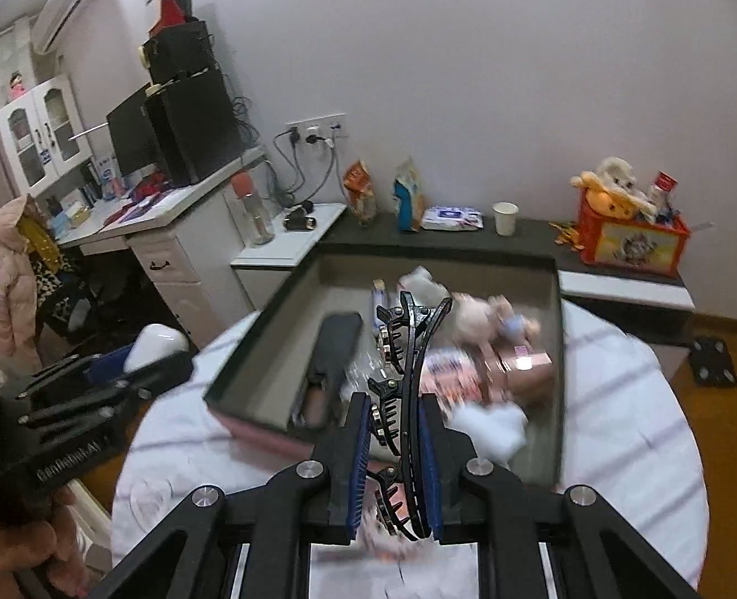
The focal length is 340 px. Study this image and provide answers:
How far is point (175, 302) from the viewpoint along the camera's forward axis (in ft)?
3.78

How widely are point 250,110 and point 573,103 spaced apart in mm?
1137

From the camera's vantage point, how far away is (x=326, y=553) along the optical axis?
0.20 metres

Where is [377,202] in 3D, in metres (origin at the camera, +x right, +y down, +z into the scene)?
(0.032, -0.362, 1.242)

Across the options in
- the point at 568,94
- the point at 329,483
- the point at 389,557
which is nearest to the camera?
the point at 329,483

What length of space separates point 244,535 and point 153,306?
2058 mm

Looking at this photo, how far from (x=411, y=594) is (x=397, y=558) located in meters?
0.03

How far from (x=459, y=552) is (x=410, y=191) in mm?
984

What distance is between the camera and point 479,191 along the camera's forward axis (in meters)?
1.08

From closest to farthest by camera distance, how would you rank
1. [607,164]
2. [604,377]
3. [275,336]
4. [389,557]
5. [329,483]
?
[329,483] → [389,557] → [604,377] → [275,336] → [607,164]

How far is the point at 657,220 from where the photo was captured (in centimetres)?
70.6

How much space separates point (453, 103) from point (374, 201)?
1.459ft

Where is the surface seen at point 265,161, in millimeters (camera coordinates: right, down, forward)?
(-416, -555, 1255)

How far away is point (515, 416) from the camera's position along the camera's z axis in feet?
0.70

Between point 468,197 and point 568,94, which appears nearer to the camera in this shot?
point 568,94

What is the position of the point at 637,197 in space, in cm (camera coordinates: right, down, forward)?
(67.2, -27.4, 64.4)

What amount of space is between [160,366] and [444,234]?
39.21 inches

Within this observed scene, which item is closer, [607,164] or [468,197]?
[607,164]

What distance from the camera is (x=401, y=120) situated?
1.01 metres

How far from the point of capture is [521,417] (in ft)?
0.71

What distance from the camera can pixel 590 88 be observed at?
70.0 cm

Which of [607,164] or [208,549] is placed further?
[607,164]

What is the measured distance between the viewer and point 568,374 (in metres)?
0.27
